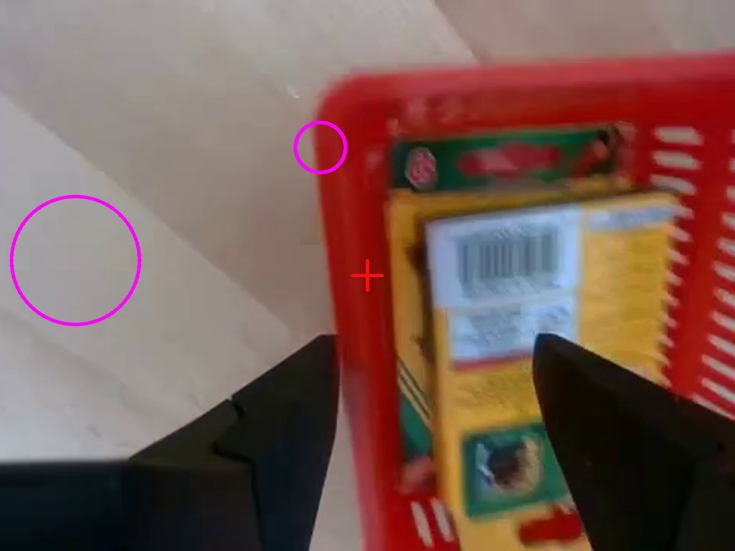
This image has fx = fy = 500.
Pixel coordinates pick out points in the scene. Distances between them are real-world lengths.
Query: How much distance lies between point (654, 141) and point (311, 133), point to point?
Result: About 0.096m, straight-line.
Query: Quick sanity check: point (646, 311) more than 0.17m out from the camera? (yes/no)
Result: No
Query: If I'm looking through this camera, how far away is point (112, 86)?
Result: I'd estimate 0.125m.
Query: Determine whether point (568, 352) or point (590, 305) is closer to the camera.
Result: The nearer one is point (568, 352).
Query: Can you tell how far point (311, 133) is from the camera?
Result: Around 0.134m.
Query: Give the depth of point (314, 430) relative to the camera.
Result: 0.082m or so.
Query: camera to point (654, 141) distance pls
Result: I'd say 0.135m.
